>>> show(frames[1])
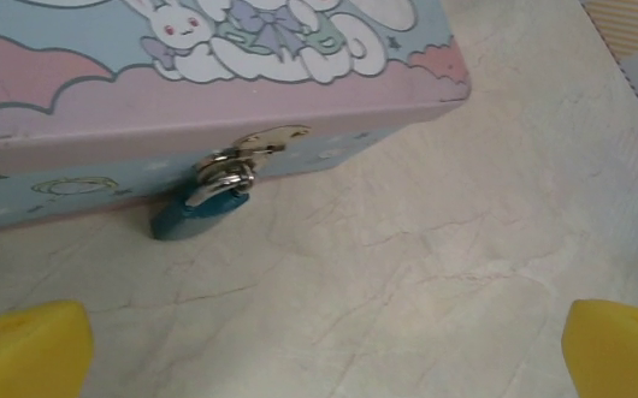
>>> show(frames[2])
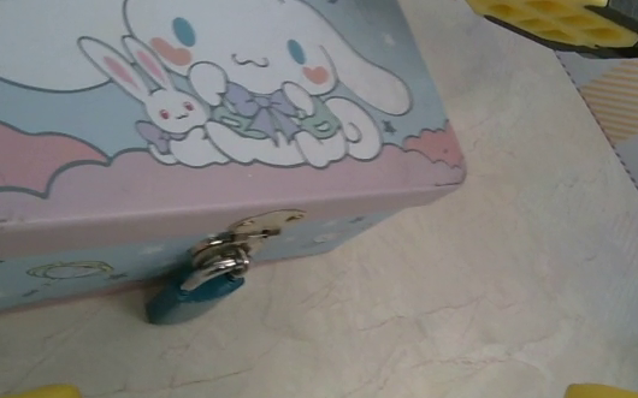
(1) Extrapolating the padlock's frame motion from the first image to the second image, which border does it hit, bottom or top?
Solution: bottom
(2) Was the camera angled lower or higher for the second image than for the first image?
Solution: higher
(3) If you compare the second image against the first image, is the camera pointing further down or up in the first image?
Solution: down
